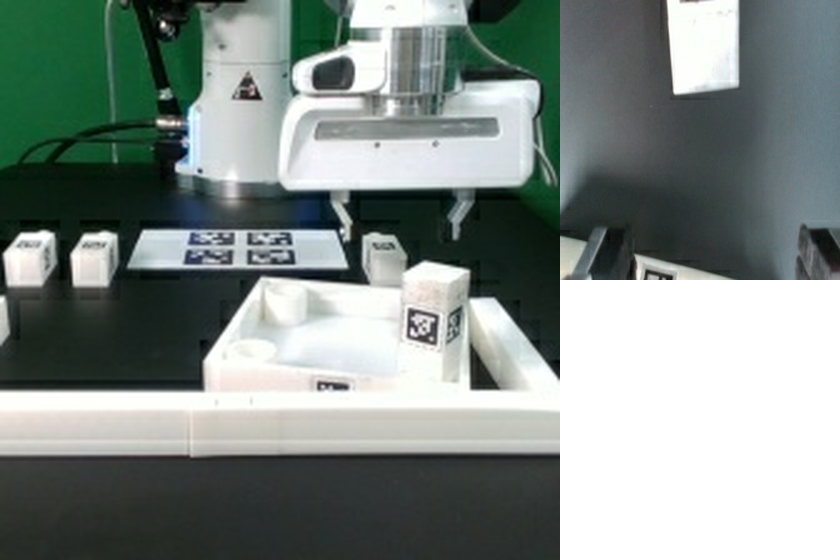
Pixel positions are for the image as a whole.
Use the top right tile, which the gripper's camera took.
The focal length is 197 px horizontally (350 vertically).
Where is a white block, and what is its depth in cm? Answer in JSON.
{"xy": [704, 48], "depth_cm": 8.8}
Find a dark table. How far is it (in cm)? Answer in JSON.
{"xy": [748, 163], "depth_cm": 13.3}
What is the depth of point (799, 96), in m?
0.124
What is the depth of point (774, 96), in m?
0.124
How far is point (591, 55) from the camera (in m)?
0.116
